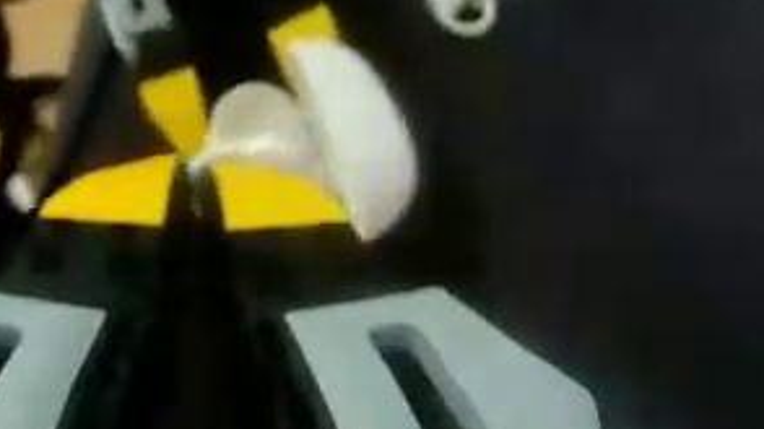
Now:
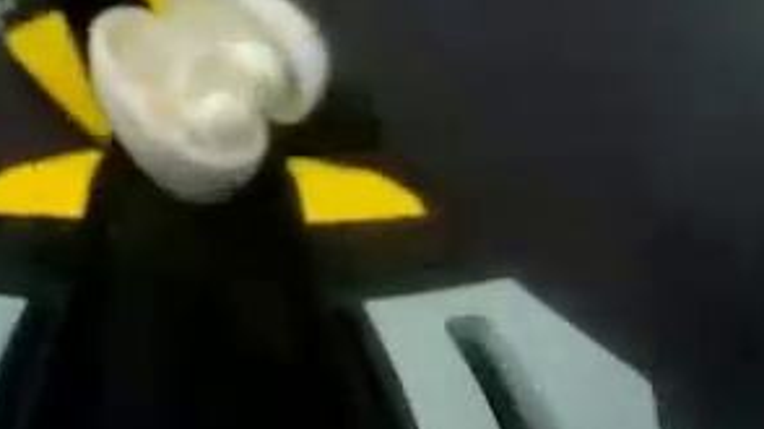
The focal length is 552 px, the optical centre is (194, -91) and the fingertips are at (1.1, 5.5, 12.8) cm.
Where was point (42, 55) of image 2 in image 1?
[171, 107]
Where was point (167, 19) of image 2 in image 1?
[294, 106]
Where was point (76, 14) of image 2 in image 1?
[210, 76]
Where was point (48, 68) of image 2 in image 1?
[174, 119]
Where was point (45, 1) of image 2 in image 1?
[180, 53]
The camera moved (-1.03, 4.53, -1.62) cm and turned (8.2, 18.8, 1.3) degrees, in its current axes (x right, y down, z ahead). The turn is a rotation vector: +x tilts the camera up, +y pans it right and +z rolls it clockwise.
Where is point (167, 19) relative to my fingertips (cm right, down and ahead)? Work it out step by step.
Match in image 1: (294, 106)
Lens distortion: small
With the camera's turn undone = (294, 106) rotated by (-8.2, -18.8, -1.3) degrees = (117, 199)
Parallax in y = 199 - 19 = 180 px
Pixels from centre = 199 - (-91) = 290 px
Depth = (focal length * move down - pixels from centre * move ahead) / parallax = (552 * 4.53 - 290 * (-1.62)) / 180 = (2500.56 - (-469.8)) / 180 = 2970.36 / 180 = 16.5 cm
Right of the camera = (x - centre x) * depth / focal length = (167 - 194) * 16.5 / 552 = -0.8 cm
Down from the camera = (y - centre y) * depth / focal length = (19 - (-91)) * 16.5 / 552 = 3.3 cm
From the fingertips = (right, down, depth) - fingertips = (-0.8, 3.3, 16.5) - (1.1, 5.5, 12.8) = (-1.9, -2.2, 3.7) cm
Between the fingers? no
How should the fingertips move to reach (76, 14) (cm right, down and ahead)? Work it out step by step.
Match in image 1: (210, 76)
Lens distortion: small
With the camera's turn undone = (210, 76) rotated by (-8.2, -18.8, -1.3) degrees = (24, 179)
Parallax in y = 179 - 14 = 165 px
Pixels from centre = 179 - (-91) = 270 px
Depth = (focal length * move down - pixels from centre * move ahead) / parallax = (552 * 4.53 - 270 * (-1.62)) / 165 = (2500.56 - (-437.4)) / 165 = 2937.96 / 165 = 17.8 cm
Right of the camera = (x - centre x) * depth / focal length = (76 - 194) * 17.8 / 552 = -3.8 cm
Down from the camera = (y - centre y) * depth / focal length = (14 - (-91)) * 17.8 / 552 = 3.4 cm
From the fingertips = (right, down, depth) - fingertips = (-3.8, 3.4, 17.8) - (1.1, 5.5, 12.8) = (-4.9, -2.1, 5.0) cm
Between the fingers? no
